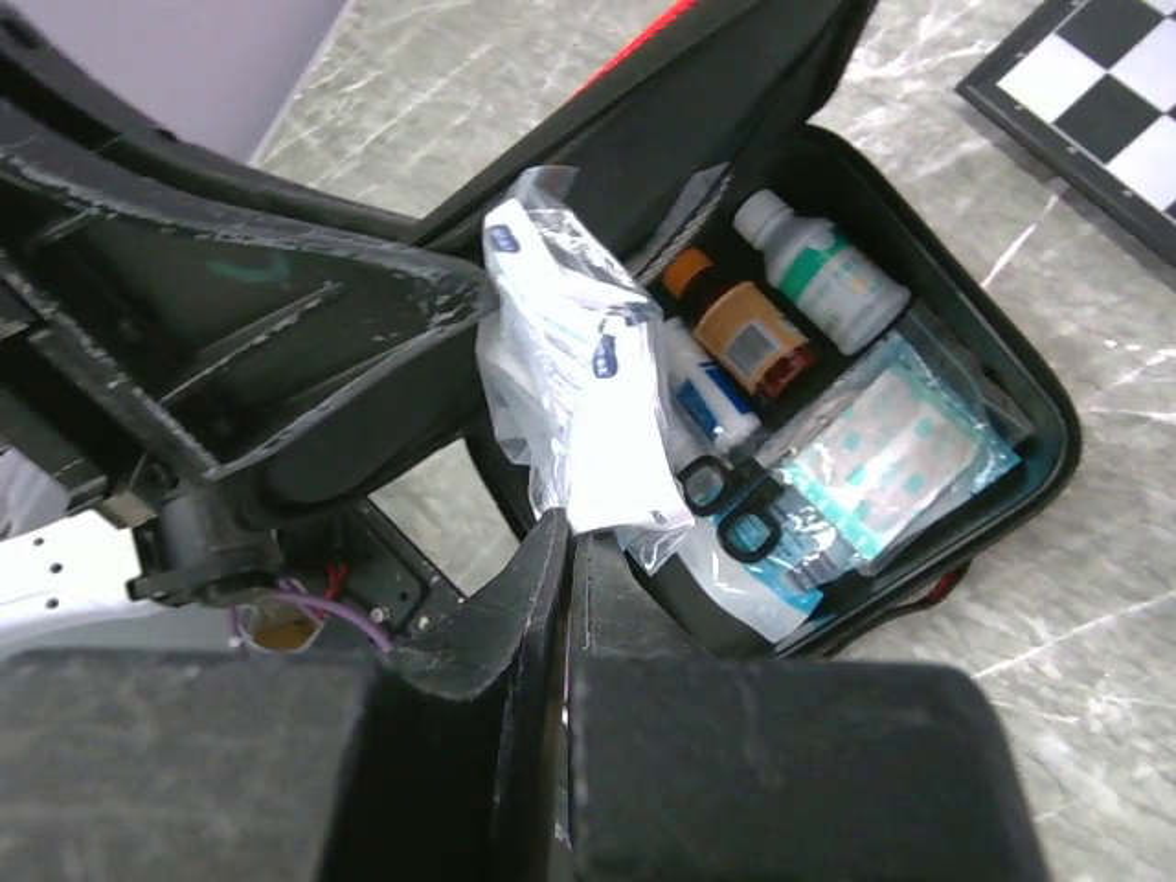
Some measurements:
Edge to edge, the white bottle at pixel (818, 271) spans 4.2 cm.
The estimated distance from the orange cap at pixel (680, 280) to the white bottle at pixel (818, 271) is 8.0 cm.
